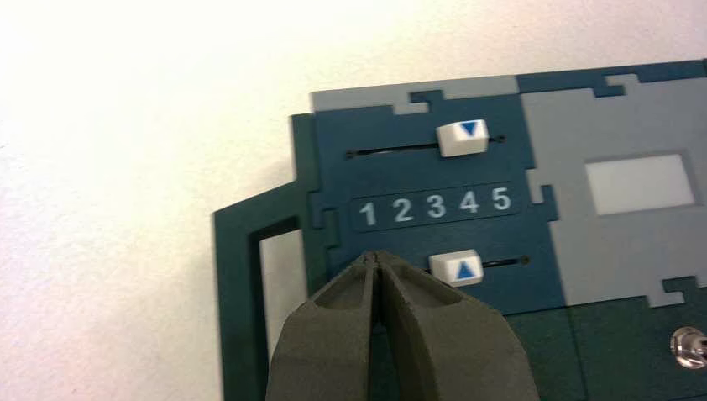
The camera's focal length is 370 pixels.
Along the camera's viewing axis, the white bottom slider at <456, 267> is 14cm out.
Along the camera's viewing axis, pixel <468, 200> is 16cm out.
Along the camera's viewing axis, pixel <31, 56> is 25cm out.
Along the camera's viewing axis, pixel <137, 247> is 23cm out.
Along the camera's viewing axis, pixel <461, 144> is 15cm out.
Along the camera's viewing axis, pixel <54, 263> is 23cm out.
